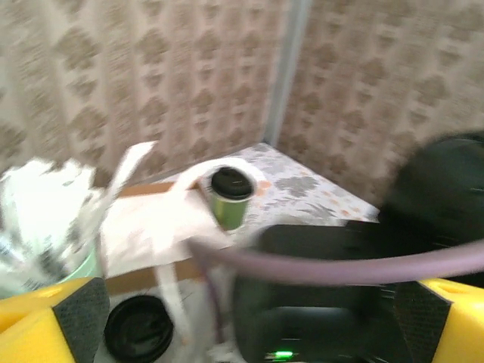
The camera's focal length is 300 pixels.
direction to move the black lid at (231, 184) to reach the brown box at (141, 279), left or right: left
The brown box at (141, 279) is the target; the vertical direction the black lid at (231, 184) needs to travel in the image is down.
